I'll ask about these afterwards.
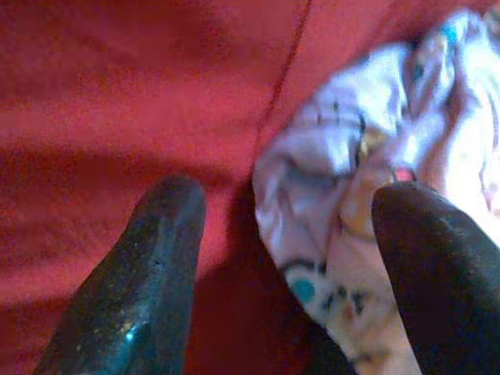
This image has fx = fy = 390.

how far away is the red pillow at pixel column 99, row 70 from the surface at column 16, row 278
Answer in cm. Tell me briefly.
Around 12.0 centimetres.

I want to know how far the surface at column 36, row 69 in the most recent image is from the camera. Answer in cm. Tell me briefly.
Looks like 12.0 centimetres.

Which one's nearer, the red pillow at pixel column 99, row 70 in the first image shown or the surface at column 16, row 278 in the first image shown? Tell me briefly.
The red pillow at pixel column 99, row 70 in the first image shown is closest.

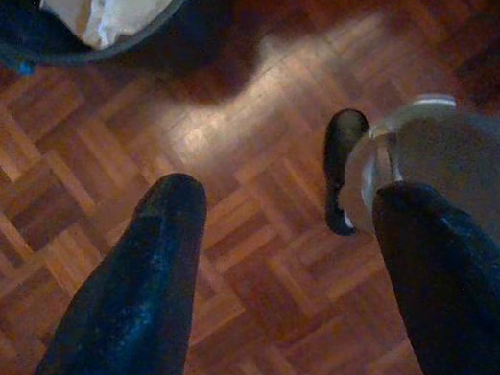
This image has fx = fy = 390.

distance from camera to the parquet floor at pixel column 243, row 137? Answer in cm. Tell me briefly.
63.7 centimetres, roughly.

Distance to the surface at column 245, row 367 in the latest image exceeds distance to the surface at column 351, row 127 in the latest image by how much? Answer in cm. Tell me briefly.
I'd say 10.8 centimetres.

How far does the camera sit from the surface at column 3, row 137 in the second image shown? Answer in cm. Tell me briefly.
68.2 centimetres.

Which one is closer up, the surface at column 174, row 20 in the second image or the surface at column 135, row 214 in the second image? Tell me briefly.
Going with the surface at column 135, row 214 in the second image.

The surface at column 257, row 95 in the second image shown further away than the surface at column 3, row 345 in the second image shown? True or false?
false

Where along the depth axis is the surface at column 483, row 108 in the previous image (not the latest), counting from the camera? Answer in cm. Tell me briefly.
36.0 centimetres, roughly.

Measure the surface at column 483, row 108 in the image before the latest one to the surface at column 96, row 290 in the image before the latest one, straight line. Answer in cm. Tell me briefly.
Best guess: 39.6 centimetres.

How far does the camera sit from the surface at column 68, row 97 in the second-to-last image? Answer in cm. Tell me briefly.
I'd say 13.5 centimetres.

